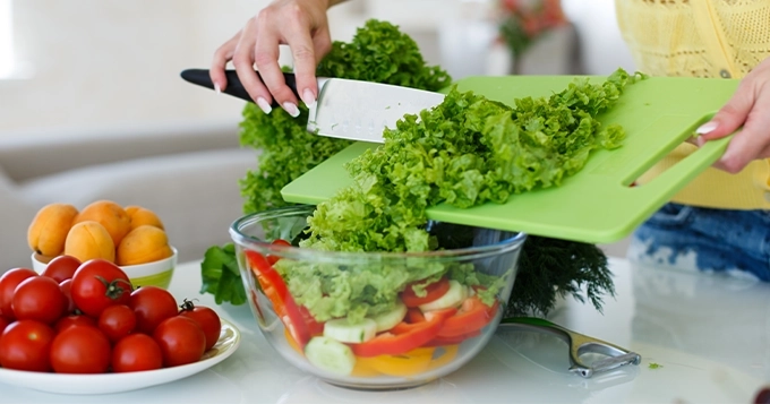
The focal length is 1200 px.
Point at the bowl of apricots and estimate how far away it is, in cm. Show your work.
Location: (104, 239)
Edges: (30, 225), (176, 252)
Size in the image = sqrt((176 - 30)**2 + (252 - 225)**2) = 148 px
True size ~ 14.0 cm
Distance = focal length * true size / size in the image = 1200 * 14.0 / 148 = 113.5 cm
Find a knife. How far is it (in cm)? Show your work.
Location: (342, 103)
Edges: (181, 76), (439, 103)
Size in the image = sqrt((439 - 181)**2 + (103 - 76)**2) = 259 px
True size ~ 23.3 cm
Distance = focal length * true size / size in the image = 1200 * 23.3 / 259 = 108.0 cm
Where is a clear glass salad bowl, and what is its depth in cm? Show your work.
Location: (375, 300)
Edges: (246, 291), (502, 309)
Size in the image = sqrt((502 - 246)**2 + (309 - 291)**2) = 257 px
True size ~ 18.8 cm
Distance = focal length * true size / size in the image = 1200 * 18.8 / 257 = 87.8 cm
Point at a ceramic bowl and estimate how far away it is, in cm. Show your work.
Location: (135, 271)
Edges: (32, 265), (172, 273)
Size in the image = sqrt((172 - 32)**2 + (273 - 265)**2) = 140 px
True size ~ 13.1 cm
Distance = focal length * true size / size in the image = 1200 * 13.1 / 140 = 112.3 cm
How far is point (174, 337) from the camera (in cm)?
91.1
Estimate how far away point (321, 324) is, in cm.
87.7
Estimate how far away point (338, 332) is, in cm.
86.5
